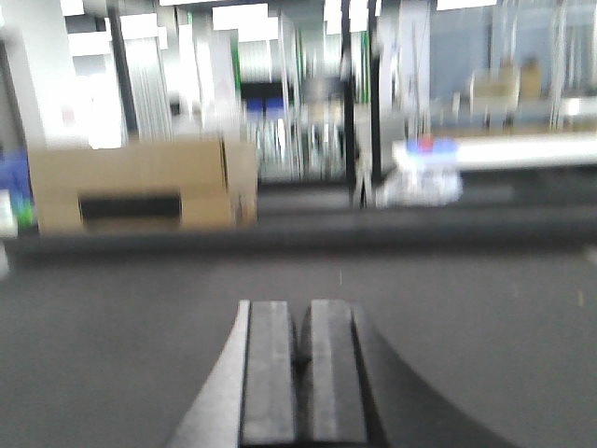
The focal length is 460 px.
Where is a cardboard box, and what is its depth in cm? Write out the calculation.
Position in the image: (203, 181)
Opposite edges: (142, 144), (144, 229)
Apparent size = √((144 − 142)² + (229 − 144)²) = 85 px
True size ≈ 19.1 cm
Distance = focal length × true size ÷ apparent size = 460 × 19.1 ÷ 85 = 103.4 cm
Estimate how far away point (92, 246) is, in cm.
105.8
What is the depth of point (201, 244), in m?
1.019
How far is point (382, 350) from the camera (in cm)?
9.3
